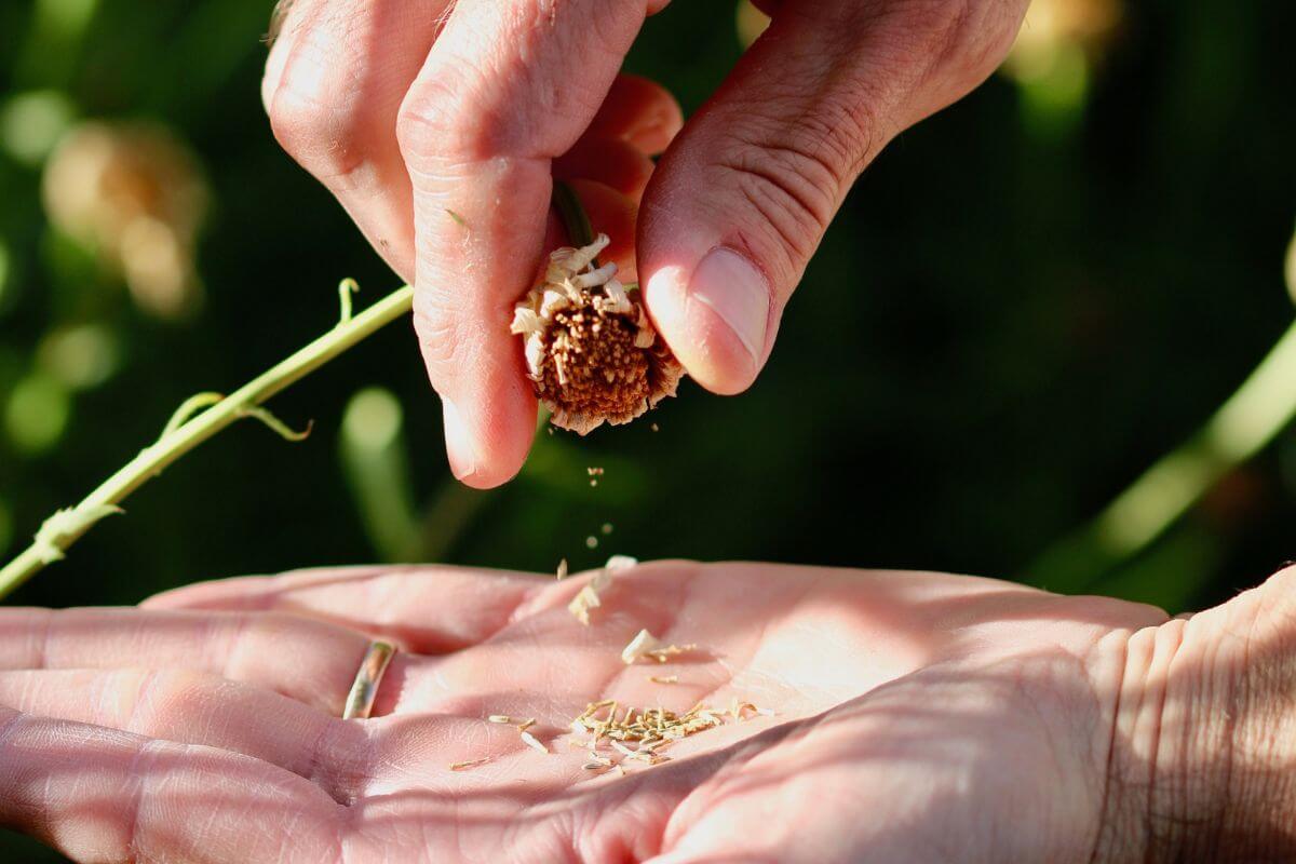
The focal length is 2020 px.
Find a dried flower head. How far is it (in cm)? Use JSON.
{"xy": [592, 343], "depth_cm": 26.1}
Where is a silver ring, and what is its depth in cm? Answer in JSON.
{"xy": [368, 680], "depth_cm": 29.5}
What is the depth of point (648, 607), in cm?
31.2
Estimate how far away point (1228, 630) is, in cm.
25.6
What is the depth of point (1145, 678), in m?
0.256
